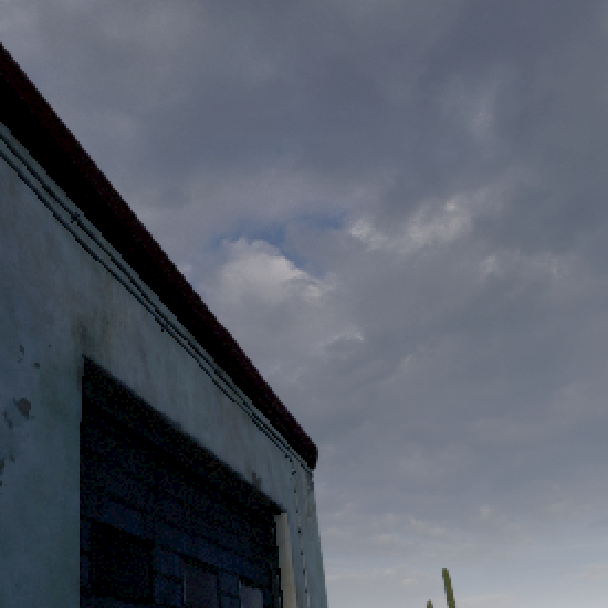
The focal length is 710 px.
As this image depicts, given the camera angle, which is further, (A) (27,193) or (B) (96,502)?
(B) (96,502)

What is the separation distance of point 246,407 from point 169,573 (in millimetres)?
1996

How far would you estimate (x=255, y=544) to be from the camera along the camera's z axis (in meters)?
5.65

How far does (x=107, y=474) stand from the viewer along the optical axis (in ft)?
11.3

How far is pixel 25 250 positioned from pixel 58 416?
0.70m

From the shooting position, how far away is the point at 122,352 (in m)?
3.61

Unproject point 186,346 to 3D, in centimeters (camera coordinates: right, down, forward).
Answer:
(-79, 29, 463)

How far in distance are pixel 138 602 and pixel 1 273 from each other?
1.84 m

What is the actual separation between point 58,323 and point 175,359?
1387mm

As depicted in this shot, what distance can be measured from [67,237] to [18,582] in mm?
1644

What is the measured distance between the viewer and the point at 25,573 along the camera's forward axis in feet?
7.63

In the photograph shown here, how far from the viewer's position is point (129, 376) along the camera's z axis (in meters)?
3.61

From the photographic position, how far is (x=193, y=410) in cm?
445

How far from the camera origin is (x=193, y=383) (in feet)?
15.0

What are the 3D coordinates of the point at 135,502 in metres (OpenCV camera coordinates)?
(-0.93, 1.09, 3.69)

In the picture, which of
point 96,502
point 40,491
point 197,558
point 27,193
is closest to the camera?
point 40,491

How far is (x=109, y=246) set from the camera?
12.4 ft

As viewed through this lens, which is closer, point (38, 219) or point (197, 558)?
point (38, 219)

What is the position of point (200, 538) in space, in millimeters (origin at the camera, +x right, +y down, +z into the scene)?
(-702, 1555, 4483)

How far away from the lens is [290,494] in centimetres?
656

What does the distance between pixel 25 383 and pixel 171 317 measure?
72.6 inches

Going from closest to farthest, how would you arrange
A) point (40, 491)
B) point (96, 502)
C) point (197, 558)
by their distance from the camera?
point (40, 491) < point (96, 502) < point (197, 558)
